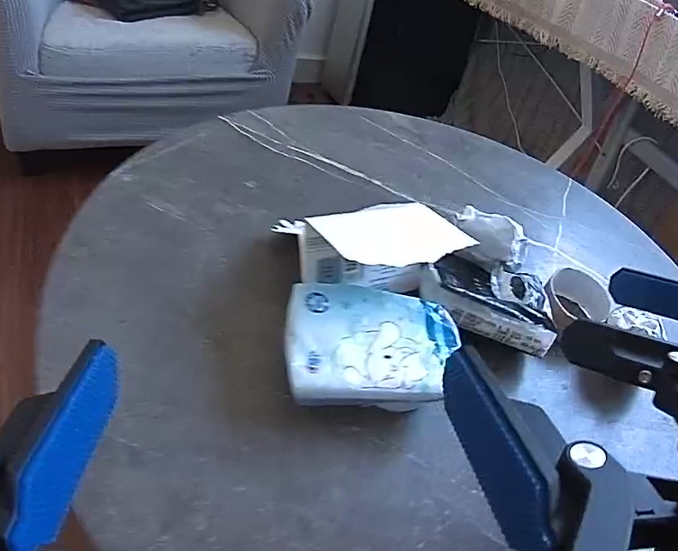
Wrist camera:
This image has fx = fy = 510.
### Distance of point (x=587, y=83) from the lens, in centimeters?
about 108.0 centimeters

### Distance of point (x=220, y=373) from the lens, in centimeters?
about 21.8 centimeters

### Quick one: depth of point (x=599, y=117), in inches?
about 45.3 inches

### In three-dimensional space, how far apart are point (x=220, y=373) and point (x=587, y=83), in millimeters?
about 1208 millimeters

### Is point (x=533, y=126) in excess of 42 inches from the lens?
yes

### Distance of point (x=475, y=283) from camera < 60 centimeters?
yes

